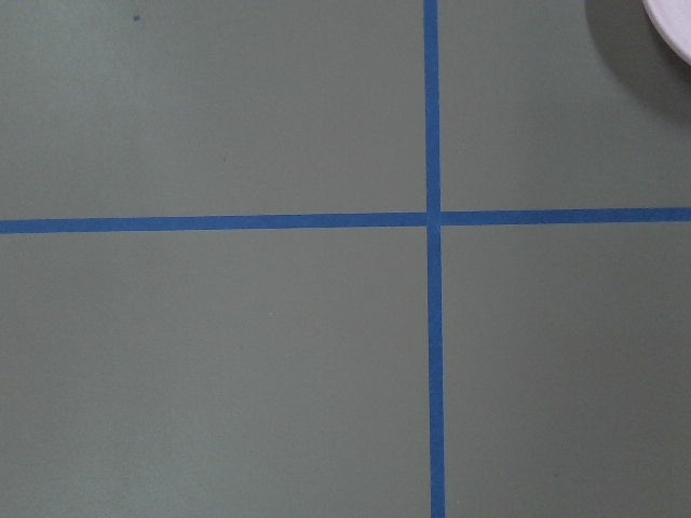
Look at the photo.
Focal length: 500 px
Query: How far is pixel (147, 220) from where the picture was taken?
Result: 14.7 inches
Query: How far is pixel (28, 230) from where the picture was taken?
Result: 14.9 inches
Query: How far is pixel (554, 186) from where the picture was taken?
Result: 14.1 inches
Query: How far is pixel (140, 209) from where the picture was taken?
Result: 14.8 inches
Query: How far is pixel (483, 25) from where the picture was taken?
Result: 14.2 inches
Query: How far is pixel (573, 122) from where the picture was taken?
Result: 14.1 inches
